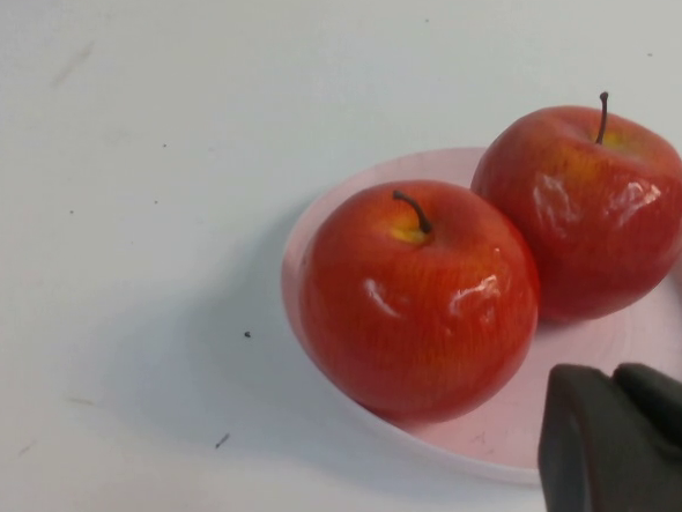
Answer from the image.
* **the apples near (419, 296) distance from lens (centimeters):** 20.2
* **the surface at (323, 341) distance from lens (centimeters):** 22.2
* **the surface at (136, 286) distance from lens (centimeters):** 30.7
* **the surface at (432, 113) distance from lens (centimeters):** 41.7
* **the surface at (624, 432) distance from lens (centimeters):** 8.7
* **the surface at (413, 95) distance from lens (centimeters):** 43.4
